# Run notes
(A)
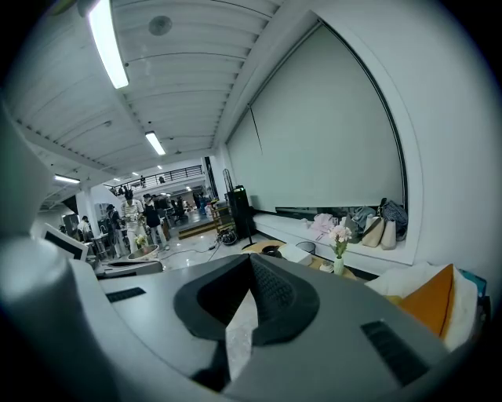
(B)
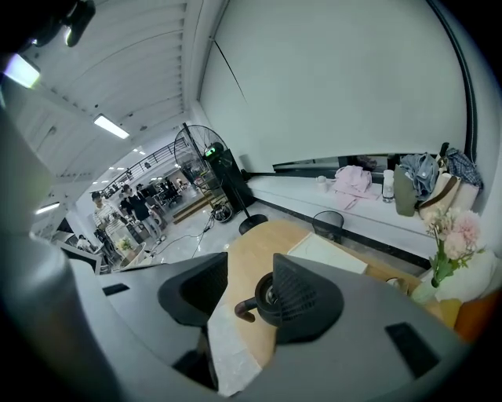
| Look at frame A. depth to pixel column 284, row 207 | 185 cm |
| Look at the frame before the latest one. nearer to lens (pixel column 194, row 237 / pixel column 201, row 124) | Pixel column 201, row 124 |
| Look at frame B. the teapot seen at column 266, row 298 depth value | 19 cm |
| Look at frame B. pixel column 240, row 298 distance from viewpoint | 39 cm |
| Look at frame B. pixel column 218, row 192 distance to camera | 263 cm |
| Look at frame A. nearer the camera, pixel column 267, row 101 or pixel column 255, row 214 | Pixel column 267, row 101 |
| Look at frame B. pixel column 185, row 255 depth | 147 cm |
